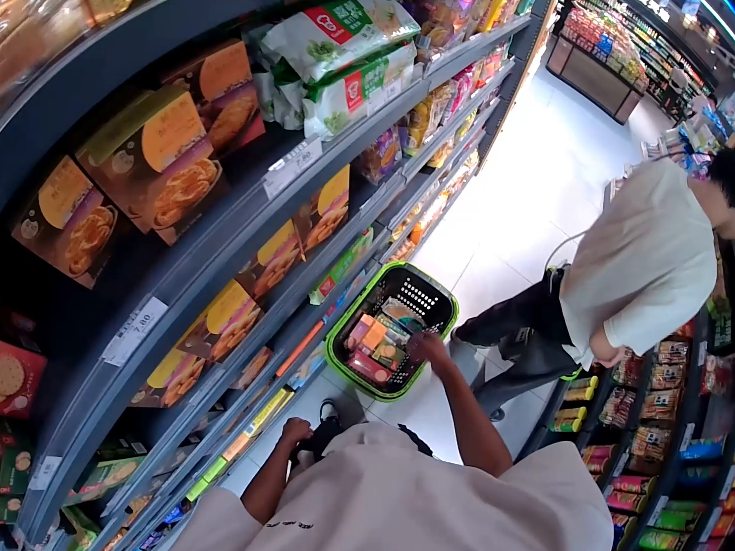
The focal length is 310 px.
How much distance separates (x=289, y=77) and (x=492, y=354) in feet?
5.459

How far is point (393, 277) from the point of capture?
1340 mm

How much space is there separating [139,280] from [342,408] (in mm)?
1335

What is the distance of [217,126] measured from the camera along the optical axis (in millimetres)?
322

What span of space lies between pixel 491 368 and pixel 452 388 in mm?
1195

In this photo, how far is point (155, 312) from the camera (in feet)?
0.887

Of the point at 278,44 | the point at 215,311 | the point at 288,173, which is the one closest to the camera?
the point at 278,44

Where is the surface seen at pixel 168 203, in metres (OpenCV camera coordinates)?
(-0.215, -0.079, 0.275)

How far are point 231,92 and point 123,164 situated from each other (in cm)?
17.4

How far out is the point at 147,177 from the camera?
0.226 meters

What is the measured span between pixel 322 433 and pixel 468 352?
0.893m

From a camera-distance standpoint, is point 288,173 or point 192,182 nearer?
point 192,182

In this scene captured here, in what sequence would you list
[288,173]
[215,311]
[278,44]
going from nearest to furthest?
[278,44] → [288,173] → [215,311]

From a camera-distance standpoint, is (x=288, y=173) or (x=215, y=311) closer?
(x=288, y=173)

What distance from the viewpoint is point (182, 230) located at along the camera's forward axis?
1.031ft

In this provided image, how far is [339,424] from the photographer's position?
138.6 centimetres

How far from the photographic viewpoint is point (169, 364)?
0.388 meters

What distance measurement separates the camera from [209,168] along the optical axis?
296 millimetres

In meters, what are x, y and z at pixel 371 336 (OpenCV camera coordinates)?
(0.022, 0.283, 1.396)

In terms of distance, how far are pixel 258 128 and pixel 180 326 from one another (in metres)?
0.288

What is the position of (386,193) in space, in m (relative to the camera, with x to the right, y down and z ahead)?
(0.049, -0.204, 0.738)

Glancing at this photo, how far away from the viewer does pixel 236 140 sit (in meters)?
0.362
